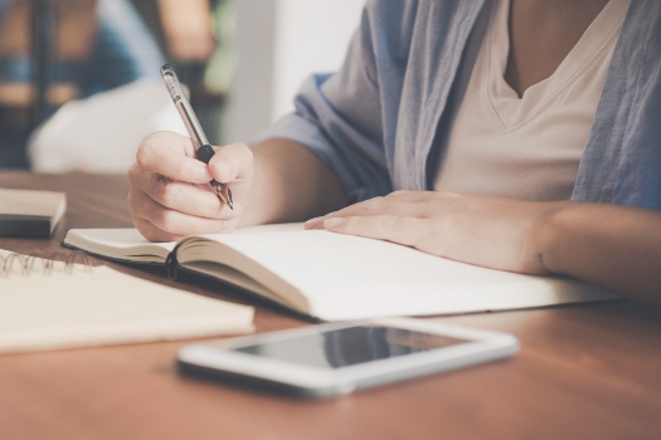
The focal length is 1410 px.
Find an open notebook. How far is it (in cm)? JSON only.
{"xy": [341, 273], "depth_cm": 71.8}
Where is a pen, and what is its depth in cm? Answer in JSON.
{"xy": [194, 128], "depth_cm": 89.4}
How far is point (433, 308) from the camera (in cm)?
71.0
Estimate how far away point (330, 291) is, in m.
0.685
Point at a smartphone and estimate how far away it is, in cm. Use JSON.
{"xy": [344, 356], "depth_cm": 60.3}
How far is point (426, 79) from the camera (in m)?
1.102
